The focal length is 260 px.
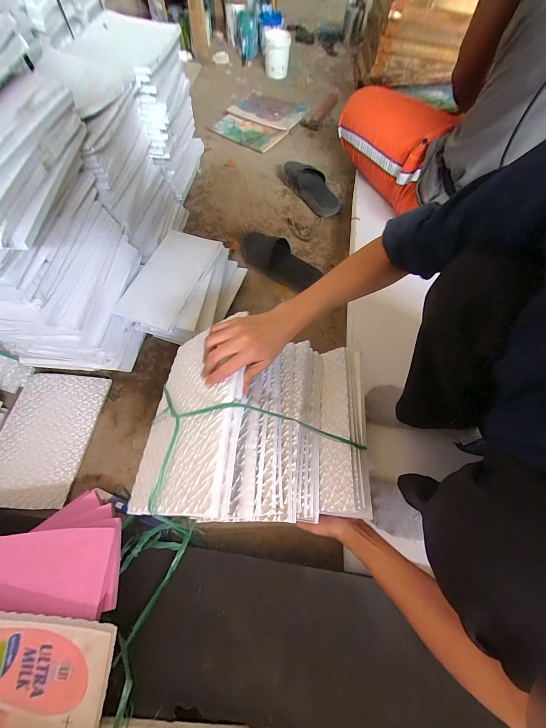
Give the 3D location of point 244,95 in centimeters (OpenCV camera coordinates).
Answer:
(-14.2, -132.9, 129.6)

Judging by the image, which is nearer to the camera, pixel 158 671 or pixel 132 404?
pixel 158 671

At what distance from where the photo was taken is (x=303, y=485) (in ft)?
1.221

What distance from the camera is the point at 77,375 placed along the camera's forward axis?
607 mm

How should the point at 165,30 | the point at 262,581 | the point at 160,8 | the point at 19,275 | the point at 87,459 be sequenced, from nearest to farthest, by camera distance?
the point at 19,275
the point at 262,581
the point at 87,459
the point at 165,30
the point at 160,8

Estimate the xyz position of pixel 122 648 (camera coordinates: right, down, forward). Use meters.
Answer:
(-0.225, 0.424, 0.391)

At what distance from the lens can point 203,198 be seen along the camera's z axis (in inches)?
35.66

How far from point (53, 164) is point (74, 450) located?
0.502 metres

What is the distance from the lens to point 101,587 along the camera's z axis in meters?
0.387

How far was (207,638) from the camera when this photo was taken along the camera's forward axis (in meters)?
0.411

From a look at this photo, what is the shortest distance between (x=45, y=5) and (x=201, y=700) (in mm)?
1306

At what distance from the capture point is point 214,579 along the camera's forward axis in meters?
0.442

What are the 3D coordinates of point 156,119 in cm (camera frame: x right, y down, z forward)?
(-28.7, -60.4, 64.8)

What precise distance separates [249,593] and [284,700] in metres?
0.128

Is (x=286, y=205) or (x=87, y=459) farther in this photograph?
(x=286, y=205)

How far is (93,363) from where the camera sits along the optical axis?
564 millimetres

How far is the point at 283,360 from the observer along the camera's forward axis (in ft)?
1.486

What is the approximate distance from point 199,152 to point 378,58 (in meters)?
0.953

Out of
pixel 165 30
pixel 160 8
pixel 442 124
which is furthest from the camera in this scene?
pixel 160 8

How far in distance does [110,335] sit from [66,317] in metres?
0.101

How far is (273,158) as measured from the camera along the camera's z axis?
1.031 metres

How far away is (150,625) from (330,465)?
0.377 m

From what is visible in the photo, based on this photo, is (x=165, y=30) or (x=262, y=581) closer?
(x=262, y=581)
